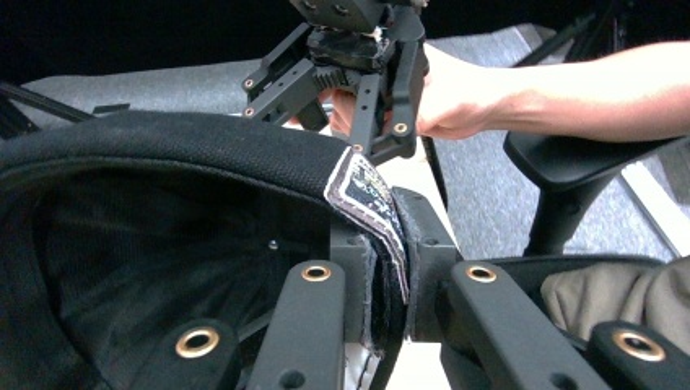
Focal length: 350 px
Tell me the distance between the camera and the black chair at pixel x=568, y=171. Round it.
It's about 34 cm away.
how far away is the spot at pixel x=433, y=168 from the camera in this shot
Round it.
It's roughly 37 cm from the lens.
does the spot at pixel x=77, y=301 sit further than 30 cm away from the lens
No
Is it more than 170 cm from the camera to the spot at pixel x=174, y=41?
No
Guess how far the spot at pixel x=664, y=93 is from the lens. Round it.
I'd say 29 cm.
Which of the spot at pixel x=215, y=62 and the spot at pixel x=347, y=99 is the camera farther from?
The spot at pixel x=215, y=62 is more distant.
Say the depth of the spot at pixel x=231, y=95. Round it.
The camera is 124 cm from the spot at pixel x=231, y=95.
